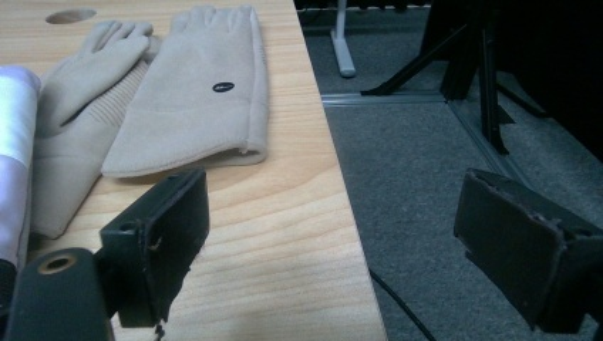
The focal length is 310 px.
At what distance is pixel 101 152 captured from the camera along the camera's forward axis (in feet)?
0.556

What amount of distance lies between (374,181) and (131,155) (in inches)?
34.94

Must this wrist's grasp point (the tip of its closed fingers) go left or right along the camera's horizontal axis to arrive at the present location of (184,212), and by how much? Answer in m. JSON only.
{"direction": "left", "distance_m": 0.038}

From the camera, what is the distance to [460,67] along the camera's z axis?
47.70 inches

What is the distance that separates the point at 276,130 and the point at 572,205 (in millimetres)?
1122

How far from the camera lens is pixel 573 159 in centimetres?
106.6

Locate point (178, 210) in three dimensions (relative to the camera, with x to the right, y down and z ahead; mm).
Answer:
(-30, 10, 74)

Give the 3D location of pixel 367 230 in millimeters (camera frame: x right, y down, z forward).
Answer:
(184, 169, 856)

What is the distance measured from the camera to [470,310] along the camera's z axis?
2.332ft

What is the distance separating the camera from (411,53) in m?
1.631

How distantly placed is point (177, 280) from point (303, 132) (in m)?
0.134

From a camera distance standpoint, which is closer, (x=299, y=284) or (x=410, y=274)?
(x=299, y=284)

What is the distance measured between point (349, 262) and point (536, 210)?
78mm

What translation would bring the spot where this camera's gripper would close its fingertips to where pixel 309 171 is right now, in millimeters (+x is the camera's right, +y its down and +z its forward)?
(-4, -6, 58)

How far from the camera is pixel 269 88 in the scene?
0.761 ft

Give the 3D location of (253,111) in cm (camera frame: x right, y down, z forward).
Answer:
(-2.9, -3.6, 19.0)

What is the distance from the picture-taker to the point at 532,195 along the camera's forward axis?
7.3cm

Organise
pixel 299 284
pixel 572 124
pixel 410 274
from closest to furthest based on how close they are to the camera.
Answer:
pixel 299 284, pixel 410 274, pixel 572 124

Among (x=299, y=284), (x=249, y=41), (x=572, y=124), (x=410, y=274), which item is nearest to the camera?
(x=299, y=284)

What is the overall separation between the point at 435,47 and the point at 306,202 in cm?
125.8

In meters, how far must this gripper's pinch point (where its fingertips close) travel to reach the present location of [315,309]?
0.046

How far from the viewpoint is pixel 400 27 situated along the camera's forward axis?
1889 millimetres

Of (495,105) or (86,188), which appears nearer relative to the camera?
(86,188)

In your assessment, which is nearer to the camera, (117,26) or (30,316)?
(30,316)

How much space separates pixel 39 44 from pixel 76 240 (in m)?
0.261

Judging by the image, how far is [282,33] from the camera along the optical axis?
0.304m

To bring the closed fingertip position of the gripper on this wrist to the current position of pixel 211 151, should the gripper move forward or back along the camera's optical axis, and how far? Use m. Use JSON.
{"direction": "forward", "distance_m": 0.049}
